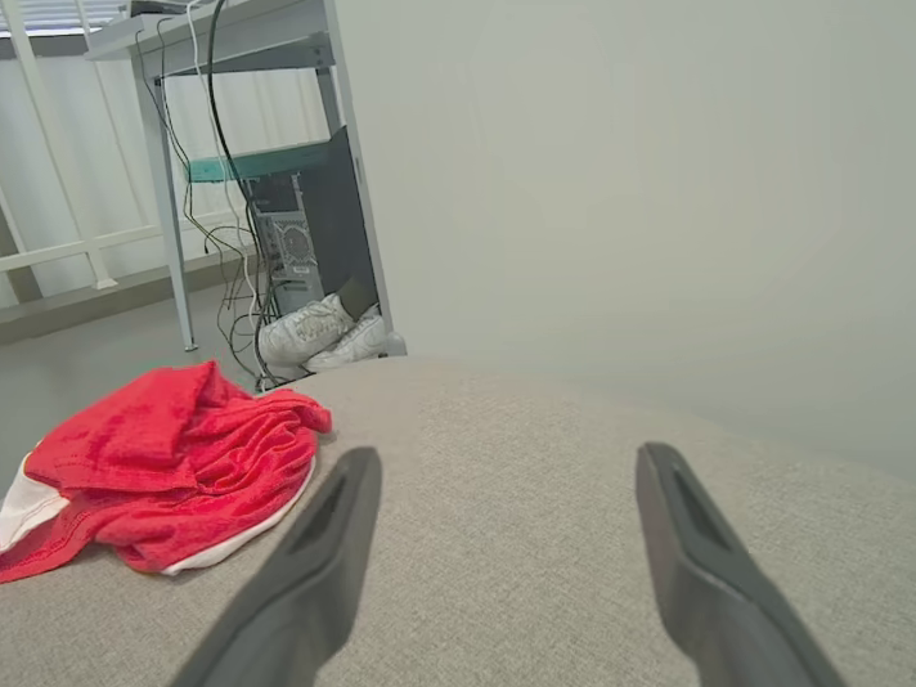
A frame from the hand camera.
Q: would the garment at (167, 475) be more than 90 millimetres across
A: yes
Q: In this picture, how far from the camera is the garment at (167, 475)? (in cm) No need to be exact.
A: 34 centimetres
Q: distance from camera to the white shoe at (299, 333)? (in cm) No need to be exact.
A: 130 centimetres
